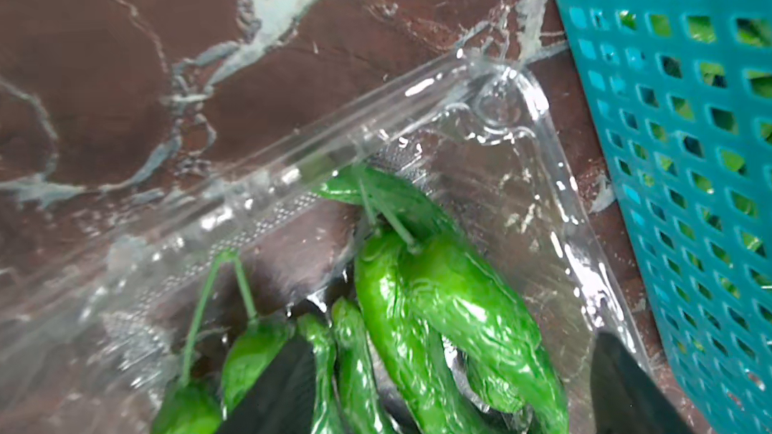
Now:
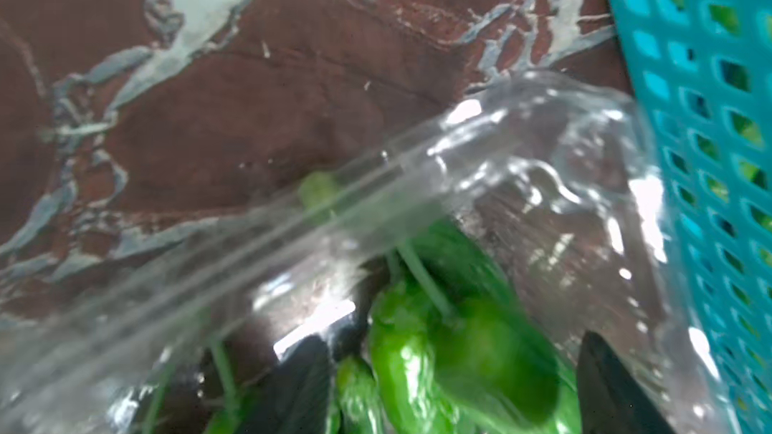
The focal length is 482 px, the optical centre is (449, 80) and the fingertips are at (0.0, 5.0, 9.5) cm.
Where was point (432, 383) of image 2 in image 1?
[404, 308]
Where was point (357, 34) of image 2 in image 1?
[379, 39]
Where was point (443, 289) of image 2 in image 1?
[409, 231]
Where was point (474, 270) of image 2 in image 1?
[434, 222]
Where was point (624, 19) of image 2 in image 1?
[571, 33]
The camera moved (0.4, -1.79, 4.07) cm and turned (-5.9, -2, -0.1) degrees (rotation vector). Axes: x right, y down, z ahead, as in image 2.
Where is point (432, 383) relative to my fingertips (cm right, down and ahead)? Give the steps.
In image 1: (404, 308)
Lens distortion: small
Corrected for the turn = (404, 308) rotated by (5.9, 2, 0.1) degrees = (422, 249)
Shift in y = 249 - 383 = -134 px
Pixels from centre = 249 - 80 = 169 px
Depth = (focal length * move down - pixels from centre * move ahead) / shift = (482 * (-1.79) - 169 * 4.07) / (-134) = (-862.78 - 687.83) / (-134) = -1550.61 / (-134) = 11.6 cm
Right of the camera ≈ -0.4 cm
Down from the camera ≈ 6.8 cm
From the fingertips = (right, down, depth) - fingertips = (-0.4, 6.8, 11.6) - (0.0, 5.0, 9.5) = (-0.4, 1.8, 2.1) cm
Between the fingers? no
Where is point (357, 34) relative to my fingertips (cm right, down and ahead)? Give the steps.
In image 1: (379, 39)
Lens distortion: small
Corrected for the turn = (379, 39) rotated by (5.9, 2, 0.1) degrees = (395, -11)
Shift in y = -11 - 34 = -45 px
Pixels from centre = -11 - 80 = -91 px
Depth = (focal length * move down - pixels from centre * move ahead) / shift = (482 * (-1.79) - (-91) * 4.07) / (-45) = (-862.78 - (-370.37)) / (-45) = -492.41 / (-45) = 10.9 cm
Right of the camera = (x - centre x) * depth / focal length = (357 - 449) * 10.9 / 482 = -2.1 cm
Down from the camera = (y - centre y) * depth / focal length = (34 - 80) * 10.9 / 482 = -1.0 cm
From the fingertips = (right, down, depth) - fingertips = (-2.1, -1.0, 10.9) - (0.0, 5.0, 9.5) = (-2.1, -6.0, 1.4) cm
Between the fingers? no
